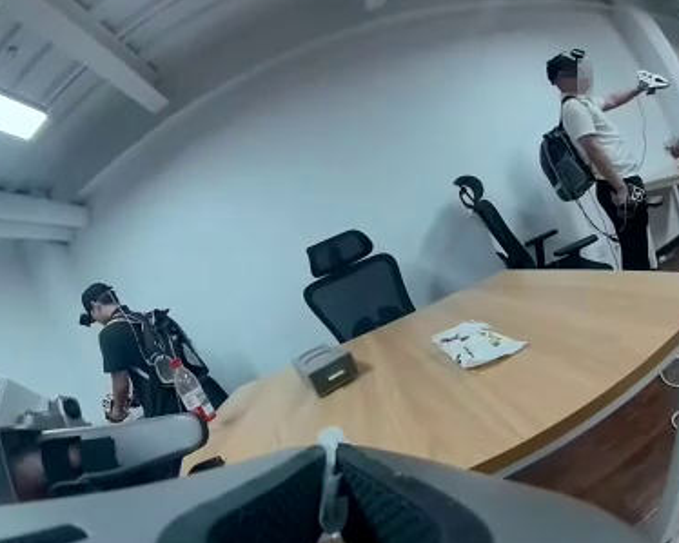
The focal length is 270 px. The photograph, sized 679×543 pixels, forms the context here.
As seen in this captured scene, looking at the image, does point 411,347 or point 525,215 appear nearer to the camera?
point 411,347

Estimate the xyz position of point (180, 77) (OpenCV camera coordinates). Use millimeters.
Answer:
(-1162, -1512, 1726)

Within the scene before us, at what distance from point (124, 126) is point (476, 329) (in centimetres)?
261.2

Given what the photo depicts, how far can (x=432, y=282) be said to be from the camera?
1.786m

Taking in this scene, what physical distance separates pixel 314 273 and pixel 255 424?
0.820 m

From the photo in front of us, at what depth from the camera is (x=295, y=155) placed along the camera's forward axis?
1812 millimetres

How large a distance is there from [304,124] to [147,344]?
165.0 cm

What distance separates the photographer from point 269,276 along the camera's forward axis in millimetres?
1795

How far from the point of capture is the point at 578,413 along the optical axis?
0.733ft

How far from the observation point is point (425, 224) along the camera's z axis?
1.801 m

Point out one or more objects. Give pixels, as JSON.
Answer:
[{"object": "thin white strip", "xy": [329, 474]}]

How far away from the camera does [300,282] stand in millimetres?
1794

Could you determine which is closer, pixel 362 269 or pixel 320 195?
pixel 362 269

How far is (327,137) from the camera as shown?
1.815m

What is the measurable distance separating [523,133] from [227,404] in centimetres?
253.1

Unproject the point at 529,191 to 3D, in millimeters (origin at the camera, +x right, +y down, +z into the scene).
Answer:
(1367, -616, 1784)

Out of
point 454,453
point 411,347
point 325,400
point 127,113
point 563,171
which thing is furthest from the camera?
point 127,113

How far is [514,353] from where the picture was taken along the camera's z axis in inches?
16.07
